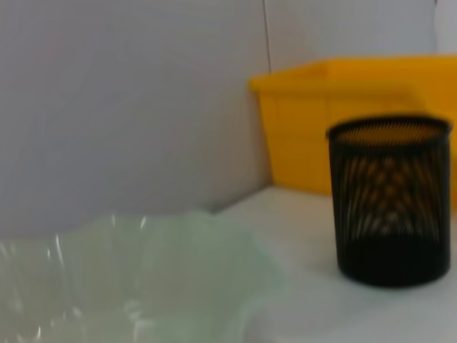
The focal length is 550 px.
Prompt: What is the true length of the trash can seen at (389, 161), not its size in pixels?
A. 64 millimeters
B. 124 millimeters
Response: B. 124 millimeters

Prompt: Teleop here, how wide is the trash can seen at (389, 161) so I can set the jaws?
A. 142 millimeters
B. 75 millimeters
C. 21 millimeters
D. 40 millimeters
Response: B. 75 millimeters

Prompt: What's the depth of the trash can seen at (389, 161) in this frame?
A. 736 millimeters
B. 339 millimeters
Response: B. 339 millimeters

